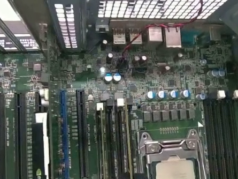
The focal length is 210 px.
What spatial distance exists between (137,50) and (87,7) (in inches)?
3.10

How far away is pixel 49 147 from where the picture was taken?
15.0 centimetres

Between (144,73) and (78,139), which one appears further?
(144,73)

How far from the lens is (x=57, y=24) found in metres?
0.165

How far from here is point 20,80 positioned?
220 millimetres

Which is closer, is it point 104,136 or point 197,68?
point 104,136

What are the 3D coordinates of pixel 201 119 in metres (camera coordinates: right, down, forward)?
(0.095, 0.034, 0.242)

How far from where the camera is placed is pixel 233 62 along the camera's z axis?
259 mm

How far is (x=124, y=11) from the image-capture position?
196 millimetres

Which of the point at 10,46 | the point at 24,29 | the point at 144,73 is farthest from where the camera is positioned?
the point at 144,73

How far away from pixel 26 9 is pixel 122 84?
0.405ft

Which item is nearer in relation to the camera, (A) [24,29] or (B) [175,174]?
(A) [24,29]

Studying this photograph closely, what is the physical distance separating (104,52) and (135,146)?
10.9 cm

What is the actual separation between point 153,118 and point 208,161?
0.082 meters

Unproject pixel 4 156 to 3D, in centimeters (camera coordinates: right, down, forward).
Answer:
(-11.4, 6.6, 20.5)

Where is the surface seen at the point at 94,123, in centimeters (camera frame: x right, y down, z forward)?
(-2.6, 3.6, 22.4)

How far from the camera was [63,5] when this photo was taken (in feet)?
0.463

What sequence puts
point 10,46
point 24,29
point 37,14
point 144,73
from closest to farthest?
point 37,14 → point 24,29 → point 10,46 → point 144,73

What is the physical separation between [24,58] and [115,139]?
12.8cm

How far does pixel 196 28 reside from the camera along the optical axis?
0.235 metres

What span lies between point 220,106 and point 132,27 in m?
0.135

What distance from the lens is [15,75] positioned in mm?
220

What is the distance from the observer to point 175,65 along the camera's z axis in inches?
9.76
